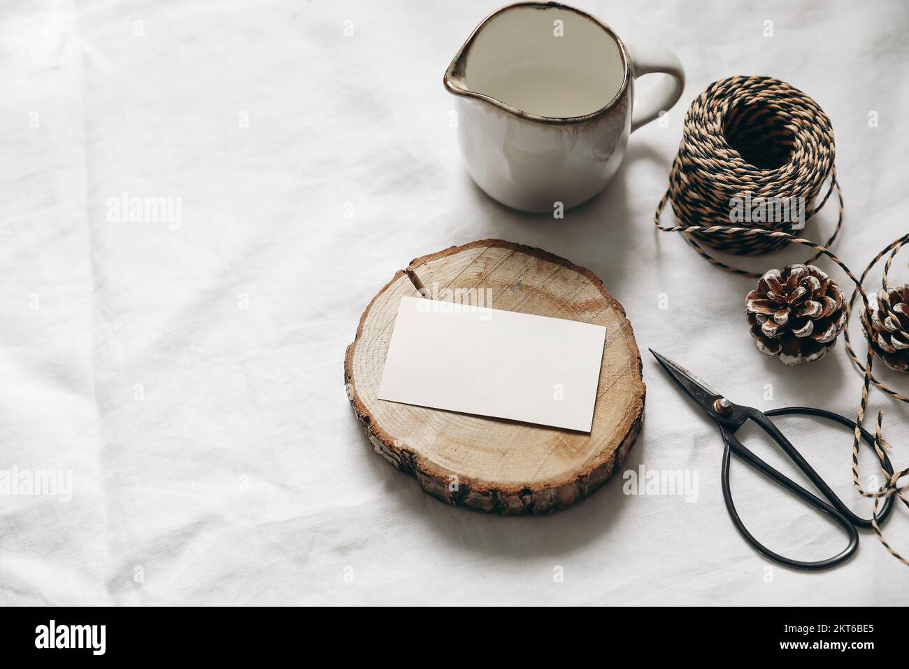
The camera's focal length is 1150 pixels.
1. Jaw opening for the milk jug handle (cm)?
2.3 cm
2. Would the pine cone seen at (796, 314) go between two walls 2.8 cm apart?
no
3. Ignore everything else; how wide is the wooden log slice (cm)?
12.0 cm
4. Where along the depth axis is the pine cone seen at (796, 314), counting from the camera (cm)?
47.7 cm
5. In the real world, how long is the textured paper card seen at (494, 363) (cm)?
8.8 cm
